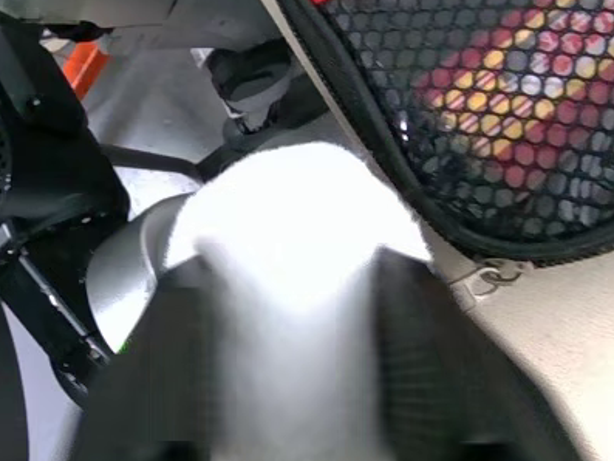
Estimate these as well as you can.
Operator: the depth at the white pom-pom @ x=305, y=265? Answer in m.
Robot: It's roughly 0.089 m from the lens.
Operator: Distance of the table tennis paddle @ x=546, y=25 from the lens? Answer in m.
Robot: I'd say 0.139 m.
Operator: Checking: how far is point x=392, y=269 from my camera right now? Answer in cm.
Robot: Roughly 9.0 cm.
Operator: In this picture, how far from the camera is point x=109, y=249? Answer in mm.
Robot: Its depth is about 212 mm.
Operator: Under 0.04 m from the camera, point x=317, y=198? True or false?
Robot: False.
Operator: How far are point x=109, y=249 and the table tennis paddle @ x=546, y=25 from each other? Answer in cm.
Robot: Best guess: 15.2 cm.
